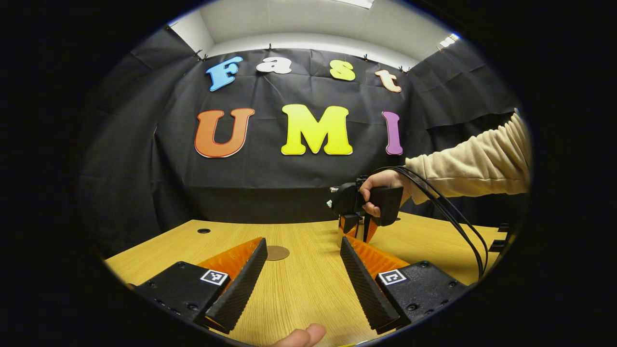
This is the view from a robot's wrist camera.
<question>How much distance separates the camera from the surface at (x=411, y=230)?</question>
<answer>Approximately 46.9 cm.</answer>
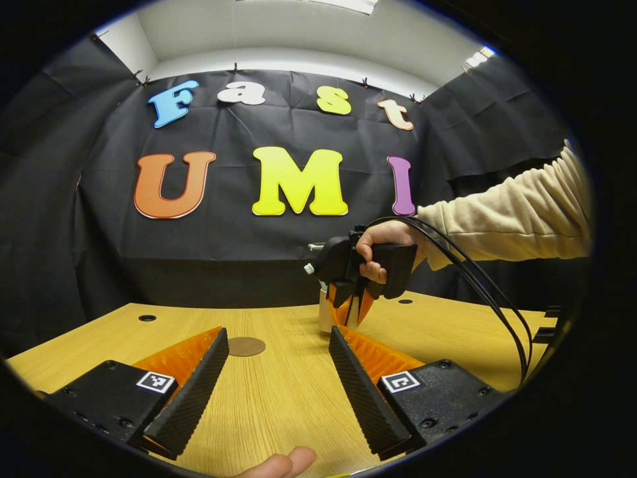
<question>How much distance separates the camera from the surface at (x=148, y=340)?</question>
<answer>Approximately 28.1 cm.</answer>
